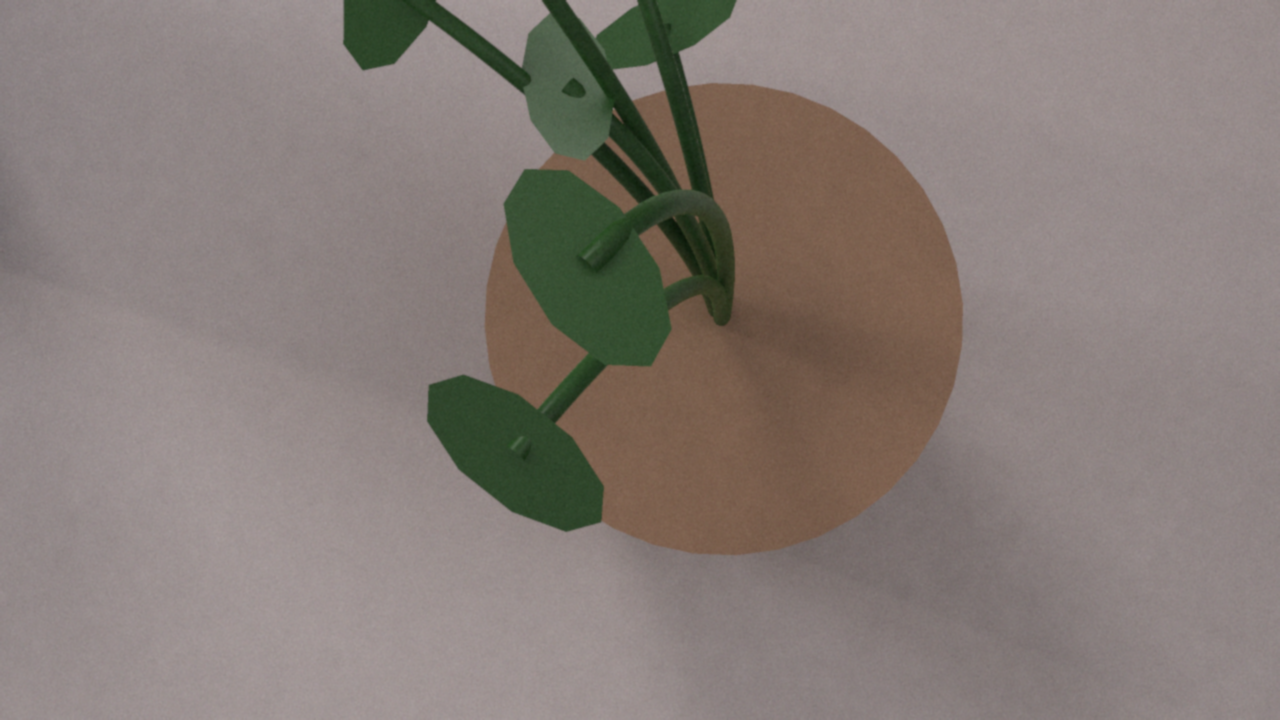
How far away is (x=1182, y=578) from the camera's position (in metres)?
0.630

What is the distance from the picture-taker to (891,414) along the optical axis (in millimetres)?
529

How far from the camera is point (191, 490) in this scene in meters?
0.636

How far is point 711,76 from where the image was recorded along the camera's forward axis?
25.69 inches

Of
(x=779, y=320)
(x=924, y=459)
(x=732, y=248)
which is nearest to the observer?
(x=732, y=248)

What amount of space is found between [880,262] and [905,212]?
1.4 cm

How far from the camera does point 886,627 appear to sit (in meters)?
0.629

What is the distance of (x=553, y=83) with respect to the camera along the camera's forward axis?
0.435m

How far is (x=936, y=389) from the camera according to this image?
530mm

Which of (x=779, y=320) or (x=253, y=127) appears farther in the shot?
(x=253, y=127)

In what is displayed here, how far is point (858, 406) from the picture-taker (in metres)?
0.530

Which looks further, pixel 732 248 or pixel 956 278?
pixel 956 278

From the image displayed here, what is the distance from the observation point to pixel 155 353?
0.642 metres

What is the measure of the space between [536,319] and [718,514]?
66 millimetres

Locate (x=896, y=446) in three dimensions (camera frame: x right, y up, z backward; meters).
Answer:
(0.063, -0.021, -0.528)

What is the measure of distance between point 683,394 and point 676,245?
0.062m

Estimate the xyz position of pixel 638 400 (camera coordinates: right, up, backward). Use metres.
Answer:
(0.000, -0.010, -0.530)

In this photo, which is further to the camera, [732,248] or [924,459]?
[924,459]

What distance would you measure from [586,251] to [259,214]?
0.356 metres

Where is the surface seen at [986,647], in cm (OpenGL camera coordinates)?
(10.2, -8.4, -62.7)

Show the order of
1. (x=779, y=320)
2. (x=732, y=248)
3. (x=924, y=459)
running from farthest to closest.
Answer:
1. (x=924, y=459)
2. (x=779, y=320)
3. (x=732, y=248)

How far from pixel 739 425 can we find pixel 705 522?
0.025 meters

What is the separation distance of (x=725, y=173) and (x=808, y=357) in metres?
0.051
